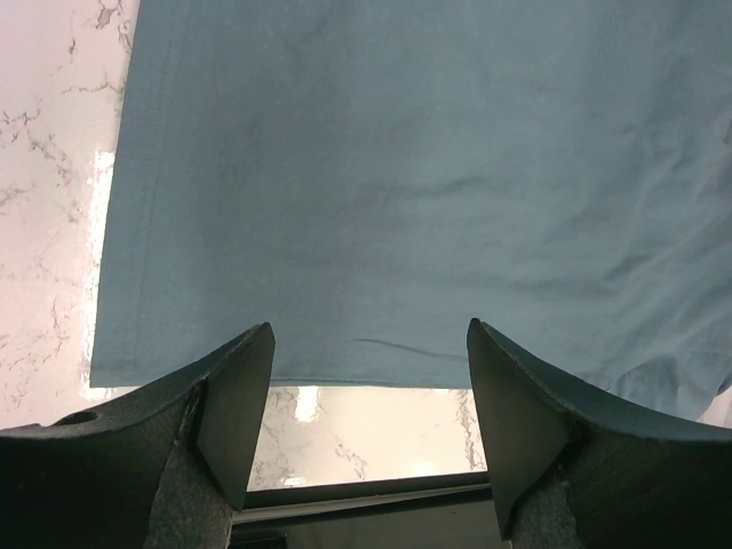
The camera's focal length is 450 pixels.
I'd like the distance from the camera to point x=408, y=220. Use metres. 0.308 m
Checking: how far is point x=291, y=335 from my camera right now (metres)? 0.295 m
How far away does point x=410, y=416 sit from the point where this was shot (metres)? 0.347 m
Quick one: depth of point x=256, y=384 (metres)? 0.127 m
